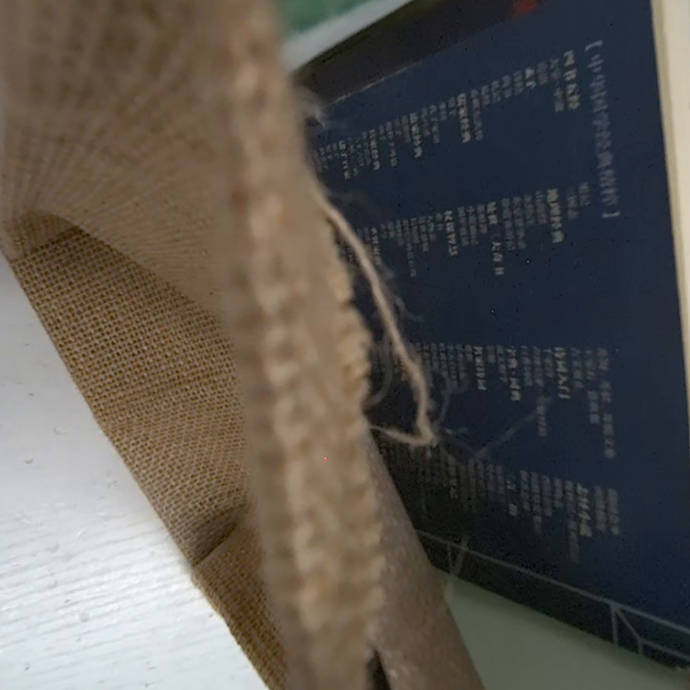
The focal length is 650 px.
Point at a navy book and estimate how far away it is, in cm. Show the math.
Position in the image: (512, 169)
Opposite edges: (499, 21), (543, 611)
Size in the image = √((543 − 499)² + (611 − 21)²) = 592 px
Physical size ≈ 15.2 cm
Distance from the camera = focal length × physical size ÷ size in the image = 650 × 15.2 ÷ 592 = 16.7 cm
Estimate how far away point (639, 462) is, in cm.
15.7
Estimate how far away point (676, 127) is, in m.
0.134
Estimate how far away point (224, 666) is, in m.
0.277
